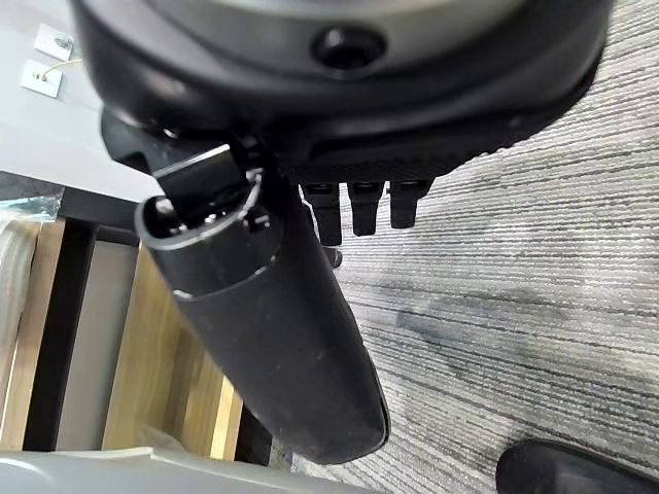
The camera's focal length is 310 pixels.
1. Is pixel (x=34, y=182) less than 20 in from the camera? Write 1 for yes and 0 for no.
1
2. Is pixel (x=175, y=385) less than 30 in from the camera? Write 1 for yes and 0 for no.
1
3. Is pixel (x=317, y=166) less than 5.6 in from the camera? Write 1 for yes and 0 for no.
1
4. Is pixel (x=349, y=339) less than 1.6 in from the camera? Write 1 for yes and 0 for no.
0
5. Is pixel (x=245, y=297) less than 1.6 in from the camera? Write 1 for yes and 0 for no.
0
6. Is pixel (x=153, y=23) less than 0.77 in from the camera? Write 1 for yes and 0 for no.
0
